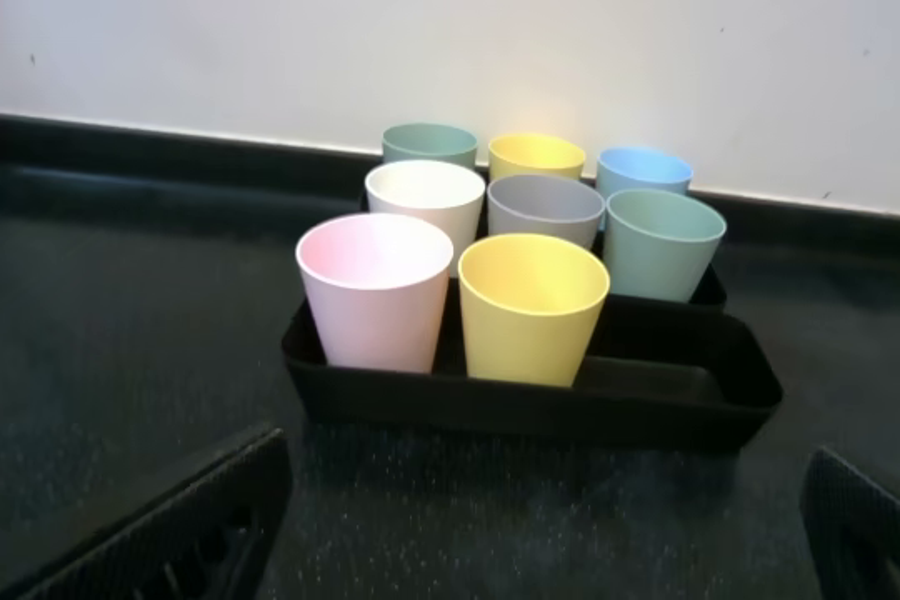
open gripper how much for the green cup at (x=669, y=272)? (Unit: centimeters)
6.9 centimetres

Looking at the yellow cup at (x=535, y=282), how wide is it? (Unit: centimeters)
6.8 centimetres

How distant is the black tray at (x=690, y=347) from the green cup at (x=669, y=272)? (Unit: centimeters)
5.3 centimetres

